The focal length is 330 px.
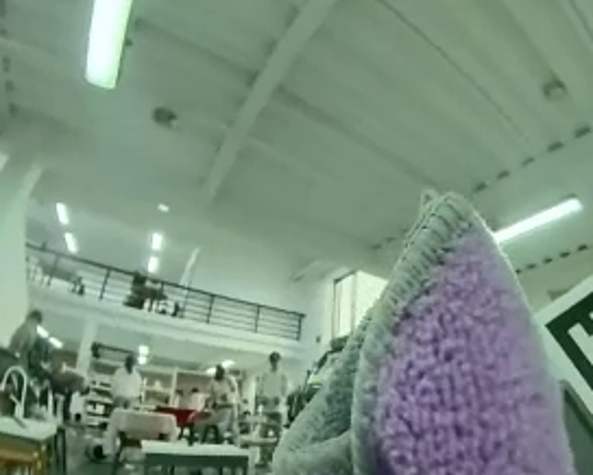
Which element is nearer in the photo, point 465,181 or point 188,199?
point 465,181

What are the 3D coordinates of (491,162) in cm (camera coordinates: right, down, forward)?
(152.5, -66.7, 235.9)

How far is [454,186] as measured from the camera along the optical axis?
2.71 m

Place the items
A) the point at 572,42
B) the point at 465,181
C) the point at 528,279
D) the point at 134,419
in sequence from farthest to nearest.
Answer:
the point at 528,279 > the point at 134,419 > the point at 465,181 > the point at 572,42

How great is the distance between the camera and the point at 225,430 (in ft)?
9.60

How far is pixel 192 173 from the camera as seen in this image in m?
3.12

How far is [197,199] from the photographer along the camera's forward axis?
315.4 centimetres

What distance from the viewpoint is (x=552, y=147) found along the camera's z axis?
205.0 cm

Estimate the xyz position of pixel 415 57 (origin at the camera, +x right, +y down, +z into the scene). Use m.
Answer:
(0.635, -1.097, 1.802)

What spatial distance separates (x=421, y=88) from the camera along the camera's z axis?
1970 millimetres

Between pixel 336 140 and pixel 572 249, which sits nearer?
pixel 336 140

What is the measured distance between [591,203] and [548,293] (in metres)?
1.64

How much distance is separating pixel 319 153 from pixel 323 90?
0.60 m

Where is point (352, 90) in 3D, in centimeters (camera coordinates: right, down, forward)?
(32.0, -97.0, 211.7)

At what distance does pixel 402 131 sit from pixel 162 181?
6.825ft

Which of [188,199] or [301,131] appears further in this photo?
[188,199]

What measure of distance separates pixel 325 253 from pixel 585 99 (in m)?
2.82

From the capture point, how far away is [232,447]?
2298 mm

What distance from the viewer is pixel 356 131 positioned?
2420mm

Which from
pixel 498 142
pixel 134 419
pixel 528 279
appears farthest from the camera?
pixel 528 279

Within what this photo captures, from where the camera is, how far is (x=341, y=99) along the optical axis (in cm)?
219.0

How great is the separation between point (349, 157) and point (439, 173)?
764 millimetres

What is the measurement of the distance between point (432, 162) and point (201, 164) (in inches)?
76.89
